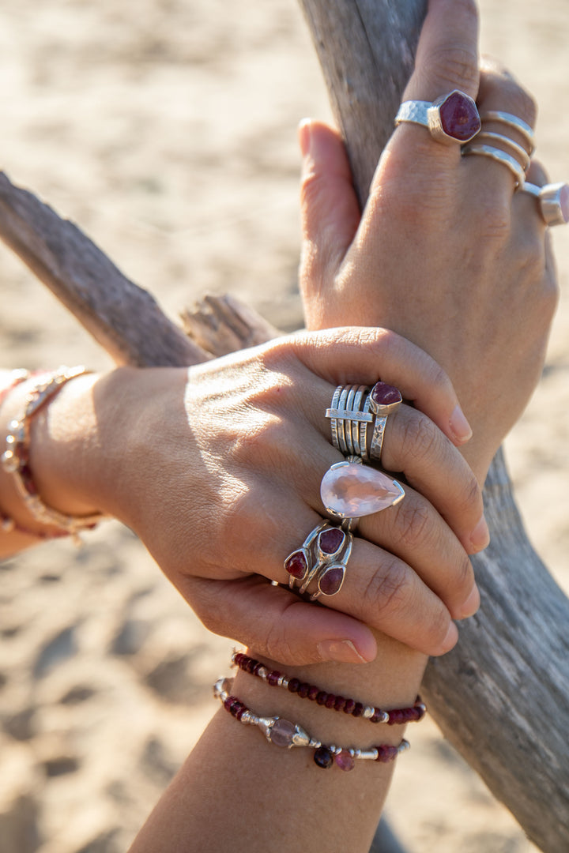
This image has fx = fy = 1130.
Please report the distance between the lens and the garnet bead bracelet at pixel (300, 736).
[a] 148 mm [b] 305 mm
[b] 305 mm
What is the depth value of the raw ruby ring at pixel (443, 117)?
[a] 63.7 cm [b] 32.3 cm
[b] 32.3 cm
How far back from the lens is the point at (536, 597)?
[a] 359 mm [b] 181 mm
[a] 359 mm
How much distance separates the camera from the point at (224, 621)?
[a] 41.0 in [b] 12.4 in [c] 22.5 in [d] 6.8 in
[b] 12.4 in
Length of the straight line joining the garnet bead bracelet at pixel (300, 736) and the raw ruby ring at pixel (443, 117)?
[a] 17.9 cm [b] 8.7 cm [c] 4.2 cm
[a] 17.9 cm
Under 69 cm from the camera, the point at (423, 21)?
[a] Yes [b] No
[a] Yes
